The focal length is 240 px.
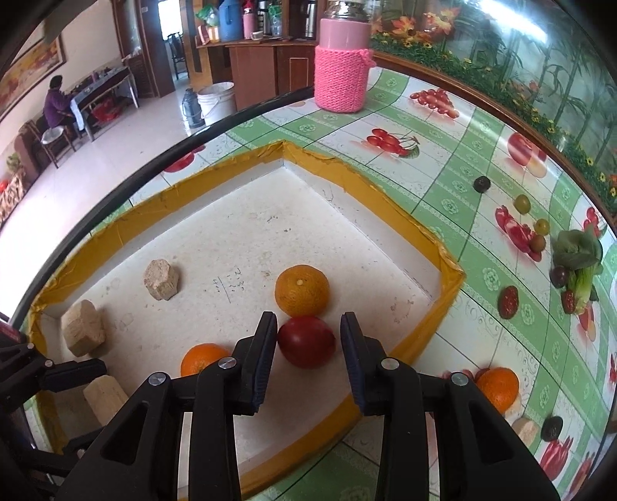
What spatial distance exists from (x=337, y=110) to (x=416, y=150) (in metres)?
0.125

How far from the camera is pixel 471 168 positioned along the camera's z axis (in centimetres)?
24.8

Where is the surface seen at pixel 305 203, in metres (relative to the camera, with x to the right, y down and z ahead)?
(-0.001, -0.045, 0.194)

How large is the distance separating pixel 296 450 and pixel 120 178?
2.120 metres

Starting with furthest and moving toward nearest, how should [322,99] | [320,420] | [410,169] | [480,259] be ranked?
[322,99]
[410,169]
[480,259]
[320,420]

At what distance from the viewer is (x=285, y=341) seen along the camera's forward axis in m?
0.111

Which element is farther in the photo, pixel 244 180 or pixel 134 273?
pixel 244 180

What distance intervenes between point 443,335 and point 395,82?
43.8 cm

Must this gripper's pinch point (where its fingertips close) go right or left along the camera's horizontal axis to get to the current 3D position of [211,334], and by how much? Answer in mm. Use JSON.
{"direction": "left", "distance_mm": 62}

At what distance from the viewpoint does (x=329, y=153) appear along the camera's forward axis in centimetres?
23.7

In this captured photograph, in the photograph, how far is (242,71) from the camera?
3.627 ft

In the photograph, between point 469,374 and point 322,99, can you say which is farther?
point 322,99

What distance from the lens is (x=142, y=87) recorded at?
227.3 cm

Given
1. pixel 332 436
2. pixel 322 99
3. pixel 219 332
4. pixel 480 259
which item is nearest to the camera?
pixel 332 436

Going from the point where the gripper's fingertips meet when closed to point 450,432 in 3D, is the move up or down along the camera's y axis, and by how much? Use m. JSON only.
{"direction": "down", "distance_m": 0.017}

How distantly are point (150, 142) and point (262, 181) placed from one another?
7.284ft

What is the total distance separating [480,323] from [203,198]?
0.815 feet

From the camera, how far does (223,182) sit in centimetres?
18.7

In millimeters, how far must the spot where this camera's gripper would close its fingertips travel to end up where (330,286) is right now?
36

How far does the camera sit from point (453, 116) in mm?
296

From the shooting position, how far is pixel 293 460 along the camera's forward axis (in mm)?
70

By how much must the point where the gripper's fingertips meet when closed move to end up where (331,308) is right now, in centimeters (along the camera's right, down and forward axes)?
(1.5, -0.4, 2.0)

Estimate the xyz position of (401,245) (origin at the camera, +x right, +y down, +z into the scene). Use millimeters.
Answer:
(64, -8, 150)

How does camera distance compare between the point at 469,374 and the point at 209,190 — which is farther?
the point at 209,190

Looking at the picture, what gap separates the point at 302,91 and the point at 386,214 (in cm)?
31.0

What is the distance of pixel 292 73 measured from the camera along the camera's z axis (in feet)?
3.323

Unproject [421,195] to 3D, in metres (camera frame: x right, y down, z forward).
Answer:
(0.114, -0.061, 0.209)
